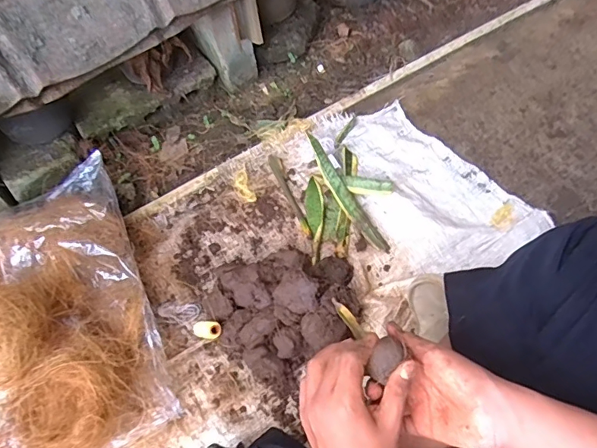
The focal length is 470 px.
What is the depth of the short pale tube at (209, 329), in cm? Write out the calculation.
Edges: (192, 330), (222, 330)
Physical size ≈ 4.5 cm
Apparent size = 222 - 192 = 30 px
Distance from the camera = focal length · physical size / apparent size = 470 · 4.5 / 30 = 70.5 cm
